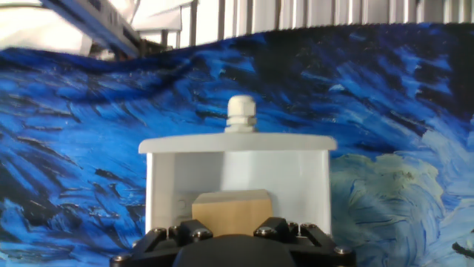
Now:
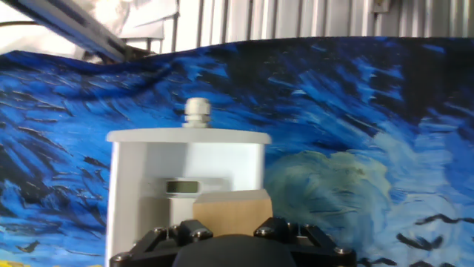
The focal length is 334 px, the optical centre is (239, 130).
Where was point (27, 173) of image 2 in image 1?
[30, 191]
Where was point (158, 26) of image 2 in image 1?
[175, 15]
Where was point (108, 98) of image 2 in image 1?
[121, 100]
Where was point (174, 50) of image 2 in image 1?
[193, 43]
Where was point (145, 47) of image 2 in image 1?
[160, 41]
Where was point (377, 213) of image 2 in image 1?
[429, 220]
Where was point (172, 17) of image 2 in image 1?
[189, 5]
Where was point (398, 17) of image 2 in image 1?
[442, 1]
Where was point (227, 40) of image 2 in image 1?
[253, 30]
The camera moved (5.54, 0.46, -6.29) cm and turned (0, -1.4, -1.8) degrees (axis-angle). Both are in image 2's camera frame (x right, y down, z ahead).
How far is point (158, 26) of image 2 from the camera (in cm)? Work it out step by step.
Same point in image 1: (175, 15)
Lens distortion: small
Corrected for the turn = (175, 15) rotated by (0, 1.4, 1.8) degrees = (187, 14)
Shift in x = 187 − 158 = 29 px
Pixels from centre = 187 − 239 = -52 px
Depth = (focal length × move right − pixels from centre × move ahead) / shift = (334 × 5.54 − (-52) × (-6.29)) / 29 = (1850.36 − 327.08) / 29 = 1523.28 / 29 = 52.5 cm
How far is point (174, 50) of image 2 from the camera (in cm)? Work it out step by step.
Same point in image 1: (193, 43)
Lens distortion: small
Corrected for the turn = (193, 43) rotated by (0, 1.4, 1.8) degrees = (204, 42)
Shift in x = 204 − 174 = 30 px
Pixels from centre = 204 − 239 = -35 px
Depth = (focal length × move right − pixels from centre × move ahead) / shift = (334 × 5.54 − (-35) × (-6.29)) / 30 = (1850.36 − 220.15) / 30 = 1630.21 / 30 = 54.3 cm
